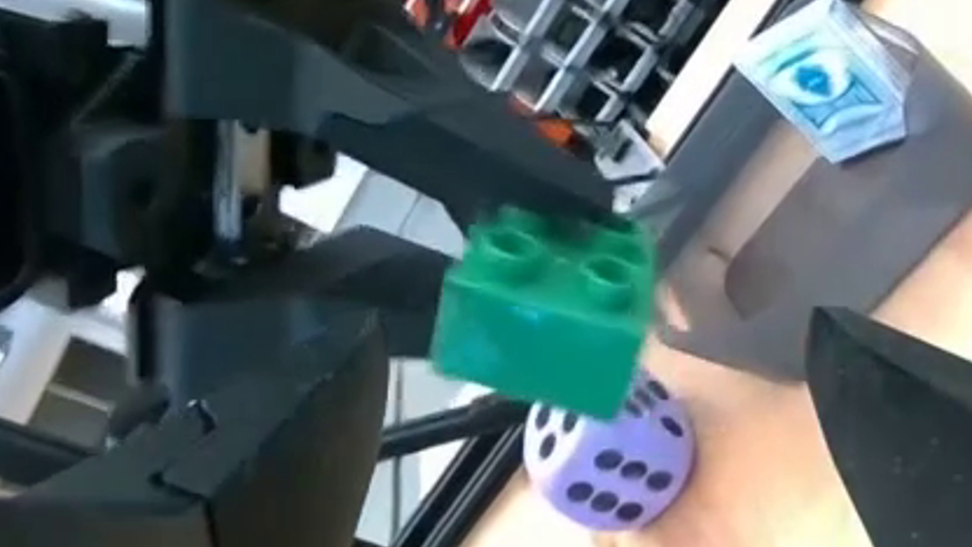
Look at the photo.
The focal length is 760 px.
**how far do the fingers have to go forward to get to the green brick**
11 millimeters

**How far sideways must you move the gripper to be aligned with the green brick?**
7 millimeters left

